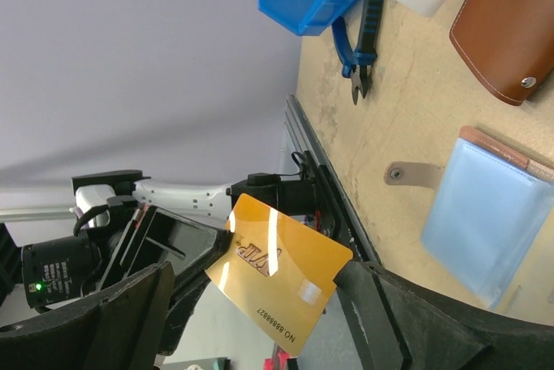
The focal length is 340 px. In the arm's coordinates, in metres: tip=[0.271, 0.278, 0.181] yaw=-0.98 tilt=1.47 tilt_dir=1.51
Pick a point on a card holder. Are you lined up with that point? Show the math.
Card holder: at (514, 36)
Spot straight below the gripper: (323, 268)
Gap right in the image ≈ -0.027 m (measured in the arm's xy plane; from this camera angle, the point appears right of the landing spot)
Gap up in the image ≈ 0.116 m
Image right, in the arm's axes = (cos(yaw), sin(yaw)) = (cos(-0.98), sin(-0.98)) = (0.557, -0.830)
Image up, in the arm's axes = (-sin(yaw), cos(yaw)) = (0.830, 0.557)
Move = gap right × image right + gap up × image up = -0.027 × (0.557, -0.830) + 0.116 × (0.830, 0.557) = (0.081, 0.087) m
Target = tip + move = (0.271, 0.278) + (0.081, 0.087) = (0.352, 0.365) m
Length of the move = √(0.081² + 0.087²) = 0.119 m
Lined up (within 0.02 m)? 0.119 ≥ 0.02, so no
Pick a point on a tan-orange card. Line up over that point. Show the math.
Tan-orange card: at (281, 264)
Spot straight below the gripper: (323, 268)
Gap right in the image ≈ -0.015 m
Gap up in the image ≈ -0.002 m
Image right, in the arm's axes = (cos(yaw), sin(yaw)) = (cos(-0.98), sin(-0.98)) = (0.557, -0.830)
Image up, in the arm's axes = (-sin(yaw), cos(yaw)) = (0.830, 0.557)
Move = gap right × image right + gap up × image up = -0.015 × (0.557, -0.830) + (-0.002) × (0.830, 0.557) = (-0.010, 0.011) m
Target = tip + move = (0.271, 0.278) + (-0.010, 0.011) = (0.261, 0.289) m
Length of the move = √((-0.010)² + 0.011²) = 0.015 m
Lined up before moving (within 0.02 m)? 0.015 < 0.02, so yes
